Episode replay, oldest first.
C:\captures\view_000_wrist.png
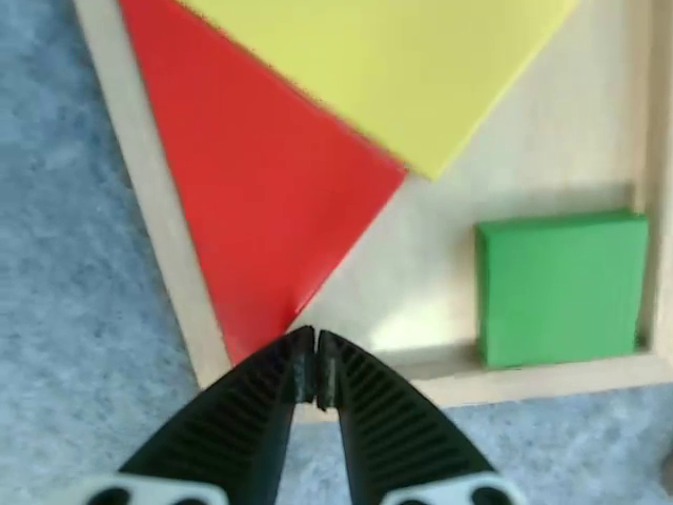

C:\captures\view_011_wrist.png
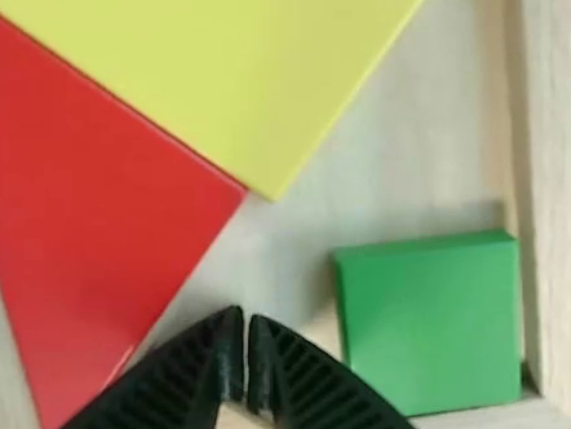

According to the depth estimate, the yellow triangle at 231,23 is 4 inches from the camera.
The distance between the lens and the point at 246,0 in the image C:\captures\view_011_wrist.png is 4 inches.
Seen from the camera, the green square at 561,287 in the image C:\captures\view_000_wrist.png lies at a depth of 4 inches.
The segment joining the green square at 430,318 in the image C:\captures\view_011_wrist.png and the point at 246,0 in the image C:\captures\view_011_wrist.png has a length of 3 inches.
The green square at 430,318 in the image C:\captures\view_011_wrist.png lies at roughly 4 inches from the camera.
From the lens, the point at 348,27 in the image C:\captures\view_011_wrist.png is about 4 inches away.
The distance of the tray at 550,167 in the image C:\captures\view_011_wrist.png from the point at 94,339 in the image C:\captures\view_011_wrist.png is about 4 inches.
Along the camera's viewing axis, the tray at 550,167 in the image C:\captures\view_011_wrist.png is 4 inches out.
